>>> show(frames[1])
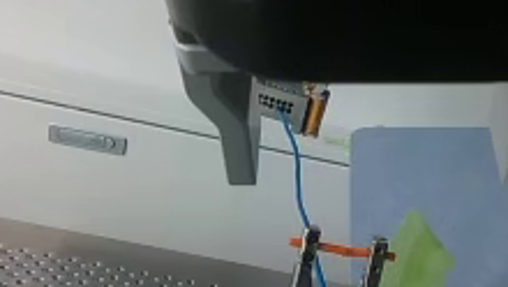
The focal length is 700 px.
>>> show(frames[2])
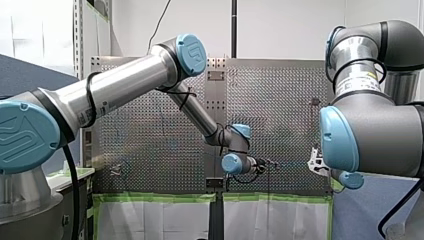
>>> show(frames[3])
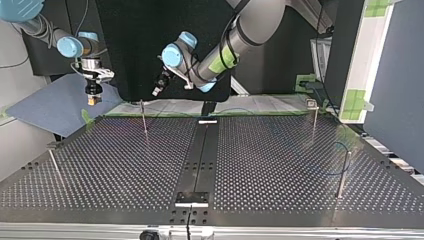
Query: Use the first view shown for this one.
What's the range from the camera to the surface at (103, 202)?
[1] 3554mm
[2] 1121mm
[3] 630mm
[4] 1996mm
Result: [2]
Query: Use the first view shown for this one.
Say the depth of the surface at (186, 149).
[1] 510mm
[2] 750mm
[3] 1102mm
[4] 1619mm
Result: [3]
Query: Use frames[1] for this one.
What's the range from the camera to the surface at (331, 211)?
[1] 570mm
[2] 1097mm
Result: [2]
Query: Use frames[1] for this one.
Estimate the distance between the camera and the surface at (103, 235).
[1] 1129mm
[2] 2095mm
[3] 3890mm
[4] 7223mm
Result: [1]
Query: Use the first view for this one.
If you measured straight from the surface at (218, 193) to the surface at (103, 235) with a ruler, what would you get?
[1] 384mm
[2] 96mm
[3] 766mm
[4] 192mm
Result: [4]
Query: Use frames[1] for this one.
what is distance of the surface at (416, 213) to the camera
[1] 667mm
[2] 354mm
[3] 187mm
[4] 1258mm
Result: [1]
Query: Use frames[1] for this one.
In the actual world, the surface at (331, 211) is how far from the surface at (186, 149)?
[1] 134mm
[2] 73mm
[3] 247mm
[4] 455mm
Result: [3]
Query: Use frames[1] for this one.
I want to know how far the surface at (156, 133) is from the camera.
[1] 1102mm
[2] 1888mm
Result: [1]
